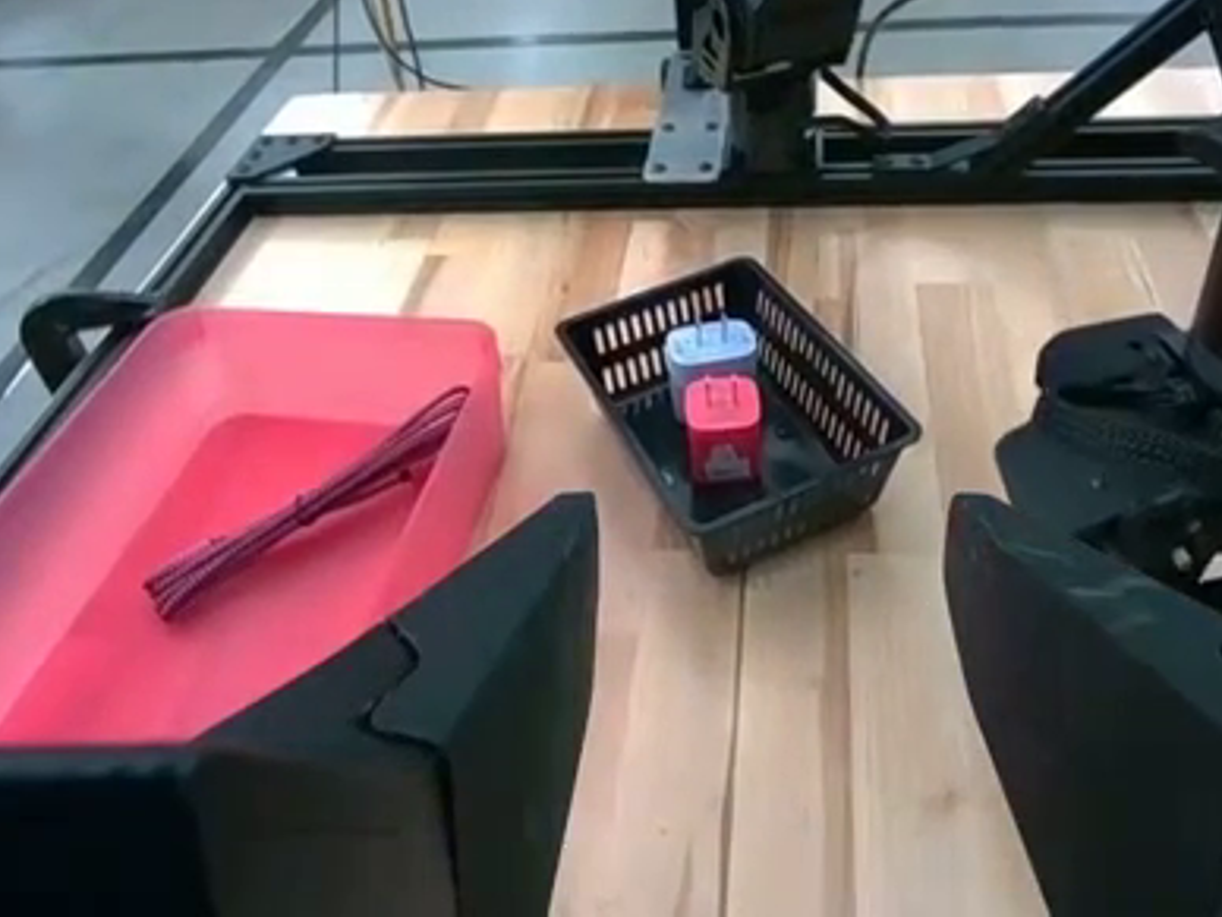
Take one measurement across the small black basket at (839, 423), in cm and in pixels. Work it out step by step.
True size: about 11.3 cm
Edge pixels: (639, 465), (830, 338)
Size in the image = sqrt((830 - 639)^2 + (465 - 338)^2) = 229 px
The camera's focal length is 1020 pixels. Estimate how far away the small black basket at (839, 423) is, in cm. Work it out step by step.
Distance from the camera = focal length * true size / size in the image = 1020 * 11.3 / 229 = 50.3 cm
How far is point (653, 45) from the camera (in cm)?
272.0
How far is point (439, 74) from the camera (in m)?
2.706
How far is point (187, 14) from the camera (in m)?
3.199
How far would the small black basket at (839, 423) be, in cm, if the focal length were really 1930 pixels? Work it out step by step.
Distance from the camera = focal length * true size / size in the image = 1930 * 11.3 / 229 = 95.2 cm
